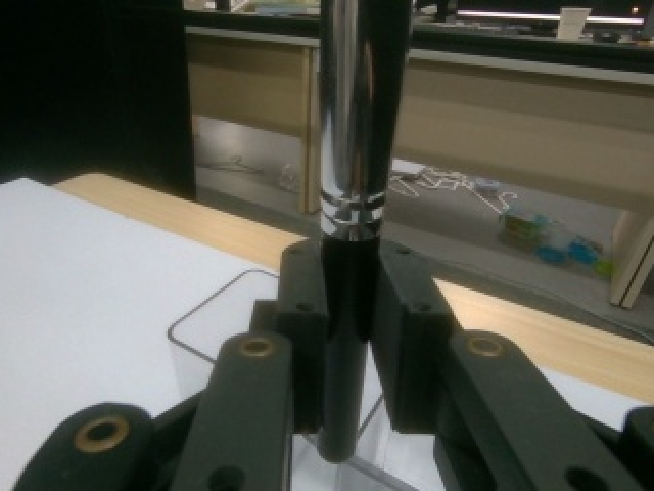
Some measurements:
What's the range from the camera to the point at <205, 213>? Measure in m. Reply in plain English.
Relative to the camera, the point at <205, 213> sits at a depth of 0.524 m.
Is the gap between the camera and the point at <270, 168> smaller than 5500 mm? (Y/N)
Y
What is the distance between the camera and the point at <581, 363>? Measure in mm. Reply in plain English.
The range from the camera to the point at <581, 363> is 353 mm.
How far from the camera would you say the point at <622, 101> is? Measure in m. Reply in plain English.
Relative to the camera, the point at <622, 101> sits at a depth of 1.219 m.
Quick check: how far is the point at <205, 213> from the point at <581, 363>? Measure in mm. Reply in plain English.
The estimated distance from the point at <581, 363> to the point at <205, 213> is 404 mm.
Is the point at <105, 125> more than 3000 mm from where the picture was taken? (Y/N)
N
